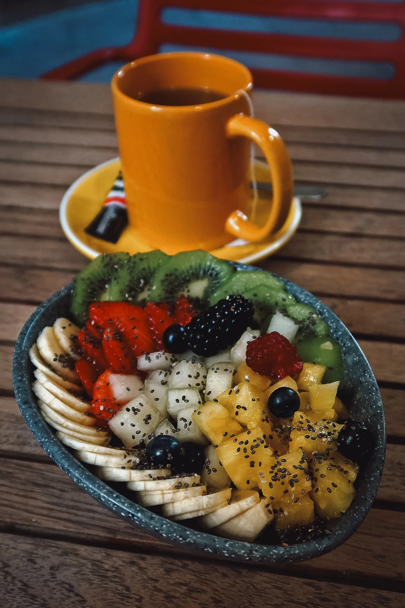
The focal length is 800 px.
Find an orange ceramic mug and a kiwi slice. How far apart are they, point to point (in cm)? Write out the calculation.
Orange ceramic mug: pixel (193, 152), depth ~ 43.7 cm
Kiwi slice: pixel (190, 277), depth ~ 42.5 cm
Difference in the image plane ~ 6.8 cm
Depth difference = 43.7 - 42.5 = 1.2 cm
Total distance = sqrt(difference in the image plane**2 + depth difference**2) = sqrt(6.8**2 + 1.2**2) = 6.9 cm
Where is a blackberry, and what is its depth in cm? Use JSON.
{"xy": [219, 326], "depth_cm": 38.4}
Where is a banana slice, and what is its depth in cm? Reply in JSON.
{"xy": [130, 474], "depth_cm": 33.9}
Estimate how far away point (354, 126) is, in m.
0.62
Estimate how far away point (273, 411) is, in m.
0.36
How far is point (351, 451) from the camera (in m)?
0.34
